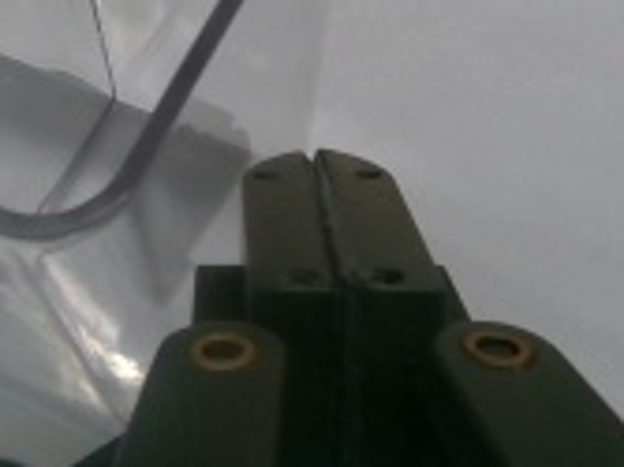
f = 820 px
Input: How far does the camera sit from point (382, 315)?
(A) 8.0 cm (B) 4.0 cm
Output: (A)
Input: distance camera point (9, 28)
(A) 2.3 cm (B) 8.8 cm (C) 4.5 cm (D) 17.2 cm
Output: (D)
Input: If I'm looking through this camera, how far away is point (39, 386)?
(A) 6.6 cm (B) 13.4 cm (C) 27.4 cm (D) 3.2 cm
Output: (B)
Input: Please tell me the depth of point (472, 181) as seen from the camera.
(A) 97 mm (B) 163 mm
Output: (B)
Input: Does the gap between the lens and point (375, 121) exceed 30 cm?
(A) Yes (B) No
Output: (B)
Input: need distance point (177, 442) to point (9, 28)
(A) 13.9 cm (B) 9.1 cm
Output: (A)
